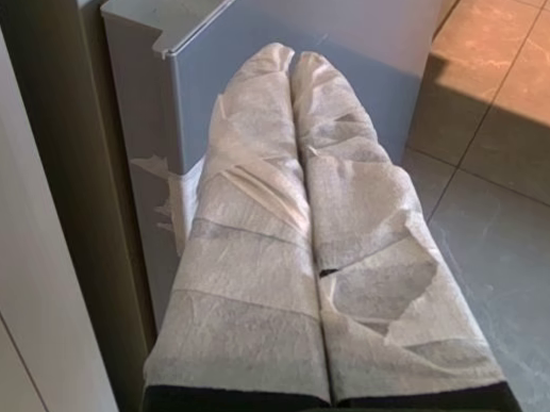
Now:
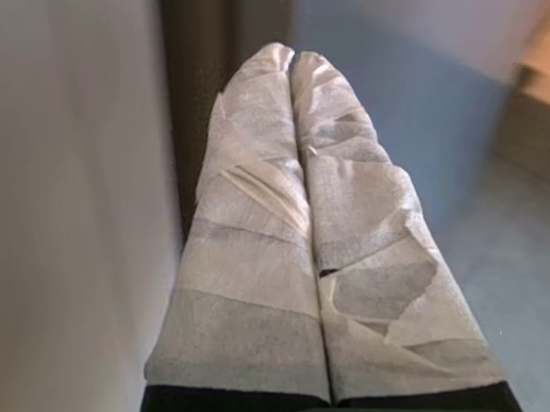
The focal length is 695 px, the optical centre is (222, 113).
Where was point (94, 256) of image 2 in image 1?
out of view
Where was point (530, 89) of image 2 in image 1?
[443, 79]
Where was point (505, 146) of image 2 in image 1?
[424, 139]
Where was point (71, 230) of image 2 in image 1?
out of view
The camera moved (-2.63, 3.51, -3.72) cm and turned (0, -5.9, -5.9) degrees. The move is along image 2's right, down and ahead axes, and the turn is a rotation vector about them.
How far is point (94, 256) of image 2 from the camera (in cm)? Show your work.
In image 1: out of view, so can't triangulate
Depth: about 51.3 cm
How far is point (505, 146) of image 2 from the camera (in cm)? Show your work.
In image 1: (424, 139)
Lens distortion: small
With the camera's turn undone = (424, 139) rotated by (0, 5.9, 5.9) degrees = (500, 165)
Parallax in y = 165 - 146 = 19 px
Pixels from centre = 165 - 113 = 52 px
Depth = (focal length * move down - pixels from centre * move ahead) / parallax = (695 * 3.51 - 52 * (-3.72)) / 19 = (2439.45 - (-193.44)) / 19 = 2632.89 / 19 = 138.6 cm
